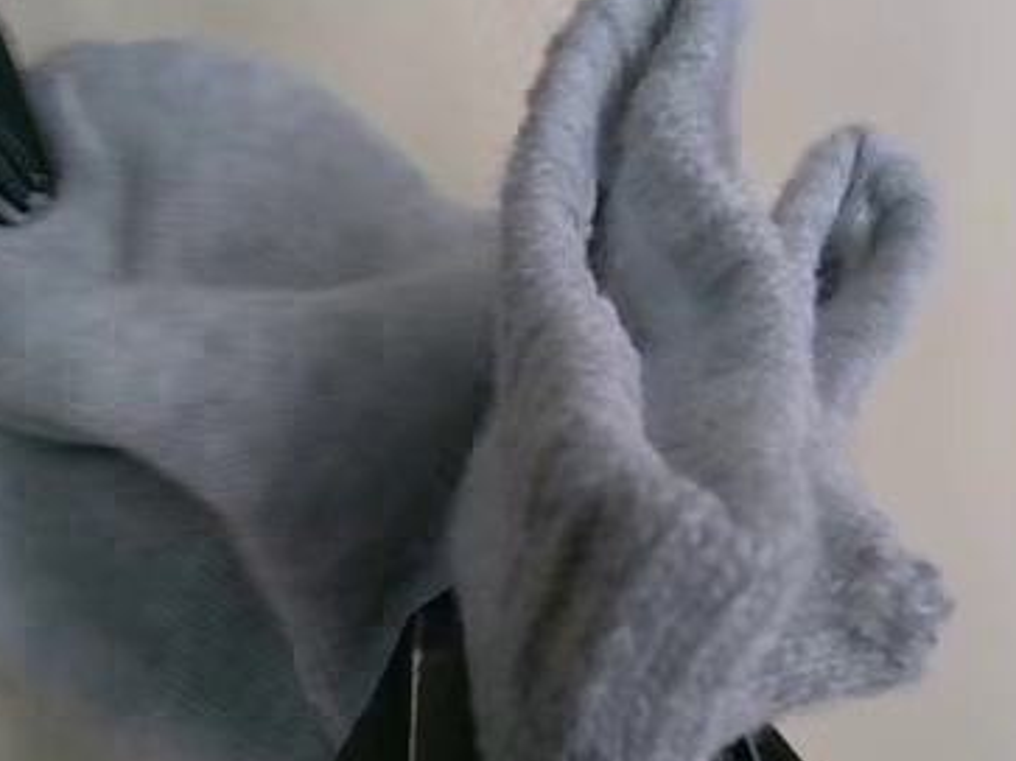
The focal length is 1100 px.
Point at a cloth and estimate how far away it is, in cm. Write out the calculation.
Pixel: (152, 429)
Endpoints: (135, 725), (742, 18)
Span in the image = √((742 − 135)² + (725 − 18)²) = 932 px
Real span ≈ 9.1 cm
Distance from the camera = focal length × real span ÷ span in the image = 1100 × 9.1 ÷ 932 = 10.7 cm
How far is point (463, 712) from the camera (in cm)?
6.6
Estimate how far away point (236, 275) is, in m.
0.13
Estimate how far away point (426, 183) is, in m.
0.14
